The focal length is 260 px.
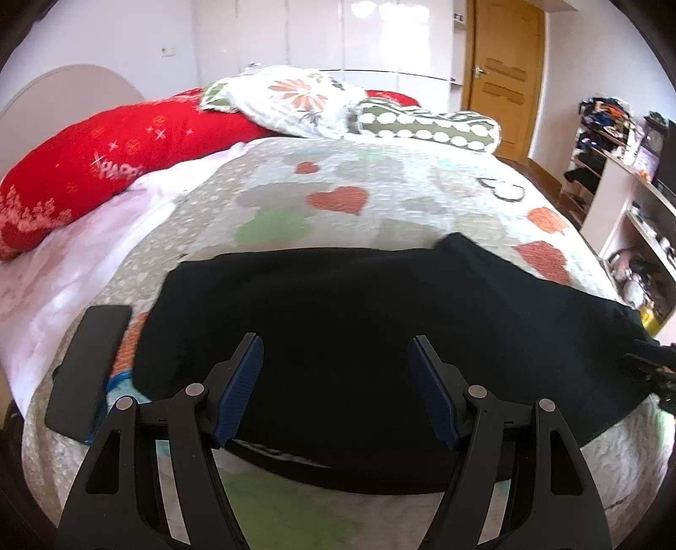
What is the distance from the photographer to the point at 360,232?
307mm

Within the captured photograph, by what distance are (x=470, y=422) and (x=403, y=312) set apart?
12.9 cm

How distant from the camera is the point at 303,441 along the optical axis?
12.7 cm

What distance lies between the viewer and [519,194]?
1.286ft

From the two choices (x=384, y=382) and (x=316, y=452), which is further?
(x=384, y=382)

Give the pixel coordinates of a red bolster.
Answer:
[106,165]

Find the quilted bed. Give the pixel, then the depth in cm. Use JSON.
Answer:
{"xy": [380, 199], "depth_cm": 36.8}

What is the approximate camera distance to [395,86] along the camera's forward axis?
64.62 inches

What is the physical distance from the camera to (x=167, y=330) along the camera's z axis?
0.15 m

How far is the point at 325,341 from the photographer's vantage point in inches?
6.62

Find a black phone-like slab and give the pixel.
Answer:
(89, 368)

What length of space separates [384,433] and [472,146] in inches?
28.61

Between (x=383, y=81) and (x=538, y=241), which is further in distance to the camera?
(x=383, y=81)

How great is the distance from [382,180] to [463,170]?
205 mm

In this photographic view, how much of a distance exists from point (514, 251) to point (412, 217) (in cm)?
14.6

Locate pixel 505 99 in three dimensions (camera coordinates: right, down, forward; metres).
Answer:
(1.877, -1.934, 1.879)

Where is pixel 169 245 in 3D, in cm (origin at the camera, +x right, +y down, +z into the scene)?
(-22.2, -4.2, 30.0)

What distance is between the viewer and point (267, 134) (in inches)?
25.74

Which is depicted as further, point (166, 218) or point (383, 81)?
point (383, 81)

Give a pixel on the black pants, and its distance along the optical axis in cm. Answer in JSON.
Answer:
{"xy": [380, 322], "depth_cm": 18.1}

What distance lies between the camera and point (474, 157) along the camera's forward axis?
1.806 feet
